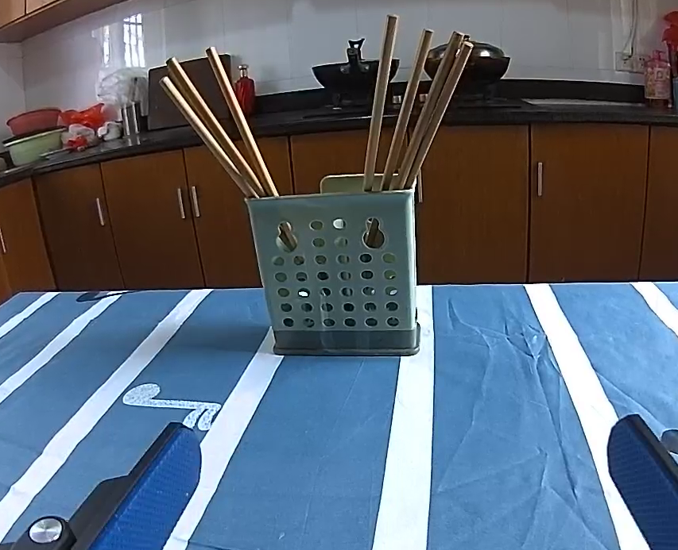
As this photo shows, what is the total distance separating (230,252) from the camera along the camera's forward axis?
171.9cm

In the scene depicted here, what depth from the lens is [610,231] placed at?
4.808 feet

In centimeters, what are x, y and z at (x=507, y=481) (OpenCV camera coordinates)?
(9.9, 12.5, 26.5)

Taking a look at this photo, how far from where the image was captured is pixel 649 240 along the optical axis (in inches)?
56.93

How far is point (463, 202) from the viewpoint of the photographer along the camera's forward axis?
1.523 metres

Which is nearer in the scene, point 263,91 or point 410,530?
point 410,530

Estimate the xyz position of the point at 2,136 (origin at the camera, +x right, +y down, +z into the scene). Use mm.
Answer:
(-1855, -744, 2133)

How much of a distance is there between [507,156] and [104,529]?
1543 mm

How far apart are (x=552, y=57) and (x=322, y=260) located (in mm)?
1894

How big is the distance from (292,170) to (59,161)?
41.48 inches

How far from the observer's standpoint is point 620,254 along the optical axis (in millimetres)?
1487

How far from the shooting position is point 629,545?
0.197 meters

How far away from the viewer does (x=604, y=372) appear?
1.156 feet

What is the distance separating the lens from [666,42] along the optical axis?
159.4 cm

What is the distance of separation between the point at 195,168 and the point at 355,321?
4.517 ft

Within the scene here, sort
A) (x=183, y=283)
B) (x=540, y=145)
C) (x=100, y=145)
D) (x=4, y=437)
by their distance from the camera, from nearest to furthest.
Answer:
(x=4, y=437)
(x=540, y=145)
(x=183, y=283)
(x=100, y=145)

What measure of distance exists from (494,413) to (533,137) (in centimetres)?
130.1

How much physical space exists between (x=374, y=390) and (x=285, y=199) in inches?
6.44

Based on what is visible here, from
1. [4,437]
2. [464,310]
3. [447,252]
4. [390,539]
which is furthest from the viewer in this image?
[447,252]

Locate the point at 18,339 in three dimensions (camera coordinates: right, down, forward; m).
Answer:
(-0.405, 0.077, 0.517)

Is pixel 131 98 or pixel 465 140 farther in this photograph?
pixel 131 98

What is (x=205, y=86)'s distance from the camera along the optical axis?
202.7 centimetres

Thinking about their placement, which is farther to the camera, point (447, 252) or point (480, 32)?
point (480, 32)
